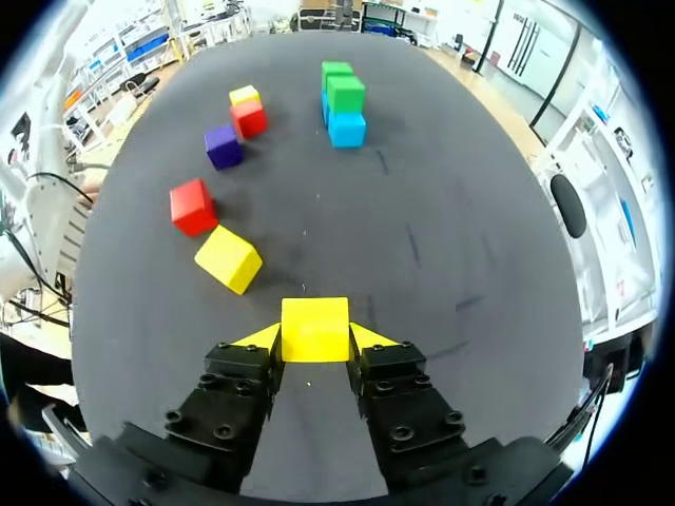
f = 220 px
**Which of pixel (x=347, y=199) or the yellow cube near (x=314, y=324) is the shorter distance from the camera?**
The yellow cube near (x=314, y=324)

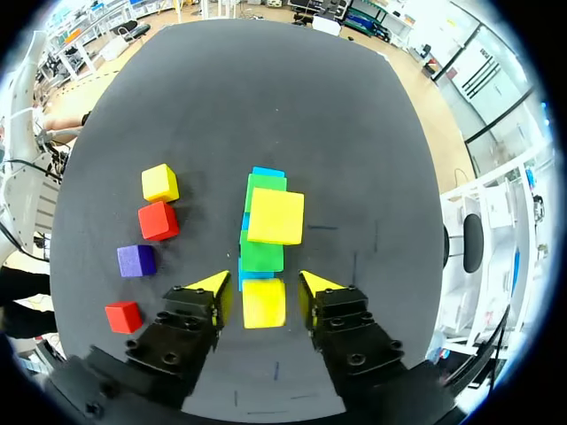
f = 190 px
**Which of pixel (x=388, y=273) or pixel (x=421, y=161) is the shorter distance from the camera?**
Pixel (x=388, y=273)

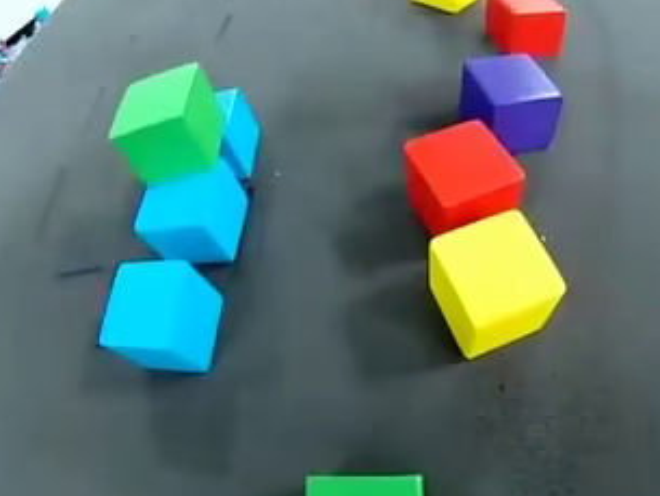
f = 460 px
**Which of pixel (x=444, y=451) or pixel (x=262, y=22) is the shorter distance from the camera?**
Pixel (x=444, y=451)

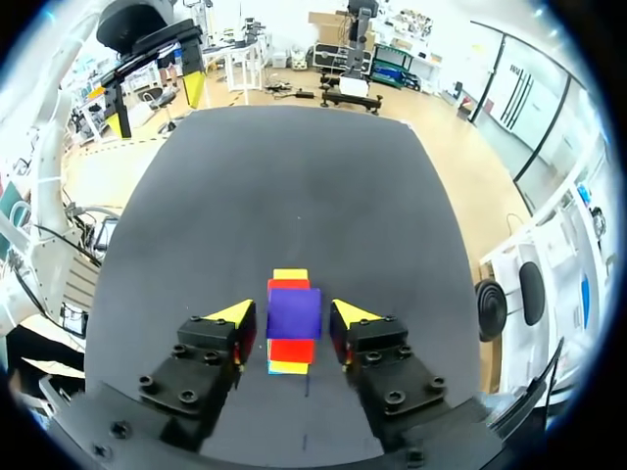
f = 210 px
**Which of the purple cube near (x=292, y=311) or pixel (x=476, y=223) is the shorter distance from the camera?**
The purple cube near (x=292, y=311)

